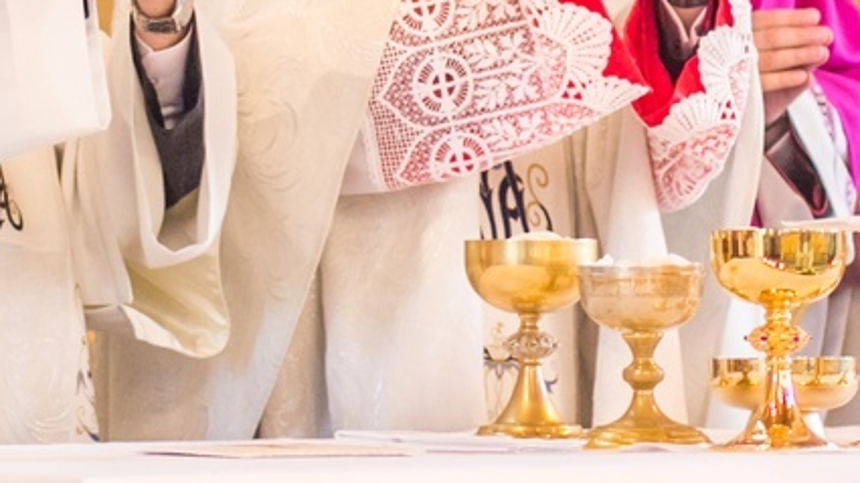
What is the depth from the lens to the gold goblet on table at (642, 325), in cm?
587.5
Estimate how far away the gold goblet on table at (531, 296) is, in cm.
617.9
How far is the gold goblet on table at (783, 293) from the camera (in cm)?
583.4
